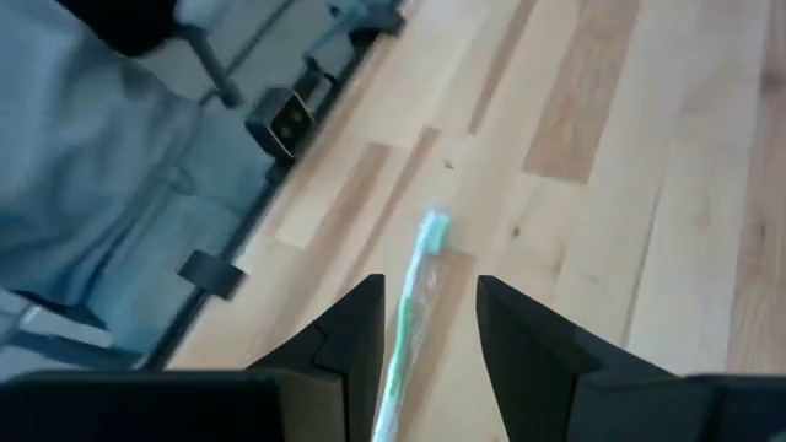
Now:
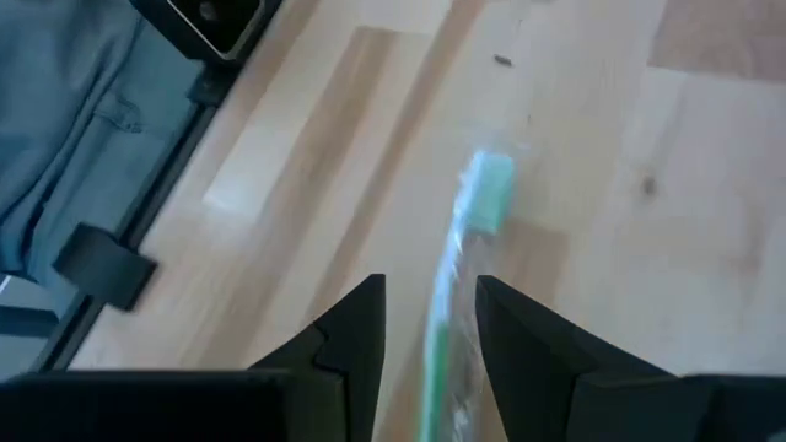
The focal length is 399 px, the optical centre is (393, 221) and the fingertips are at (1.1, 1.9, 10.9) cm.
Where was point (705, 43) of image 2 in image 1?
[549, 162]
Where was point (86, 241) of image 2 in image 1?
[200, 258]
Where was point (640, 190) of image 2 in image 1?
[512, 234]
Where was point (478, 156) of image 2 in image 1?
[430, 214]
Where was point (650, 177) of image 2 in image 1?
[518, 227]
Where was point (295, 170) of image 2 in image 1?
[329, 221]
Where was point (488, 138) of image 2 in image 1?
[437, 206]
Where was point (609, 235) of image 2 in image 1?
[495, 255]
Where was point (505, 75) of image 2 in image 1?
[449, 173]
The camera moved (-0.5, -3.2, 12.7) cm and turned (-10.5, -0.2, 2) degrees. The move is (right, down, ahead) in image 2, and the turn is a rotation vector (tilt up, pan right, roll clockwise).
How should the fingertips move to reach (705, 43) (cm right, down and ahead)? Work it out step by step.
In image 1: (549, 162)
Lens distortion: small
Without the rotation = (549, 162) rotated by (10.5, 0.2, -2) degrees = (554, 78)
Disparity in x = 554 - 705 = -151 px
Pixels from centre = 554 - 393 = 161 px
Depth = (focal length * move right - pixels from centre * move ahead) / disparity = (399 * (-0.5) - 161 * 12.7) / (-151) = (-199.5 - 2044.7) / (-151) = -2244.2 / (-151) = 14.9 cm
Right of the camera: about 11.8 cm
Down from the camera: about -6.7 cm
Offset = (right, down, depth) - fingertips = (11.8, -6.7, 14.9) - (1.1, 1.9, 10.9) = (10.7, -8.6, 4.0) cm
Would the fingertips close on that exact spot? no
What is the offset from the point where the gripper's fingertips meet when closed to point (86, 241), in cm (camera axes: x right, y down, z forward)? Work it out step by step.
In image 1: (200, 258)
Lens distortion: small
Without the rotation = (200, 258) rotated by (10.5, 0.2, -2) degrees = (202, 191)
Disparity in x = 202 - 86 = 116 px
Pixels from centre = 202 - 393 = -191 px
Depth = (focal length * move right - pixels from centre * move ahead) / disparity = (399 * (-0.5) - (-191) * 12.7) / 116 = (-199.5 - (-2425.7)) / 116 = 2226.2 / 116 = 19.2 cm
Right of the camera = (x - centre x) * depth / focal length = (86 - 393) * 19.2 / 399 = -14.8 cm
Down from the camera = (y - centre y) * depth / focal length = (241 - 221) * 19.2 / 399 = 1.0 cm
Offset = (right, down, depth) - fingertips = (-14.8, 1.0, 19.2) - (1.1, 1.9, 10.9) = (-15.9, -0.9, 8.3) cm
Would the fingertips close on that exact spot? no
